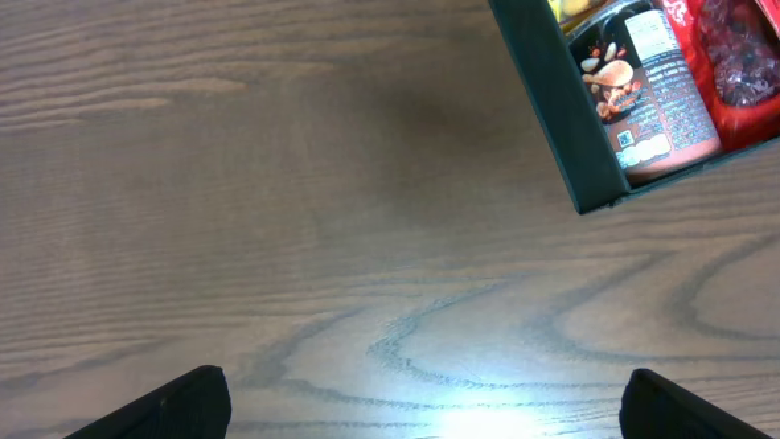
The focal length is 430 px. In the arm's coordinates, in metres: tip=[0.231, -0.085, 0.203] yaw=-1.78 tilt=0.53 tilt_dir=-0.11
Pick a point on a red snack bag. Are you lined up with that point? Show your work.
Red snack bag: pixel (759, 94)
Going straight down, the gripper lands at: (435, 308)
Gap right in the image ≈ 0.192 m
Gap up in the image ≈ 0.132 m
Image right, in the arm's axes = (cos(yaw), sin(yaw)) = (cos(-1.78), sin(-1.78)) = (-0.208, -0.978)
Image up, in the arm's axes = (-sin(yaw), cos(yaw)) = (0.978, -0.208)
Move = gap right × image right + gap up × image up = 0.192 × (-0.208, -0.978) + 0.132 × (0.978, -0.208) = (0.089, -0.215) m
Target = tip + move = (0.231, -0.085) + (0.089, -0.215) = (0.320, -0.300) m
Length of the move = √(0.089² + (-0.215)²) = 0.233 m
Lined up (within 0.02 m)? 0.233 ≥ 0.02, so no
